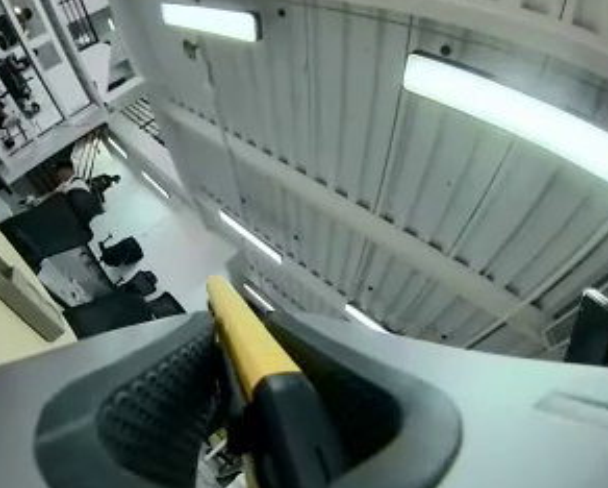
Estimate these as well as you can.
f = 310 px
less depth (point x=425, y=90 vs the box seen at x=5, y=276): The box seen at x=5, y=276.
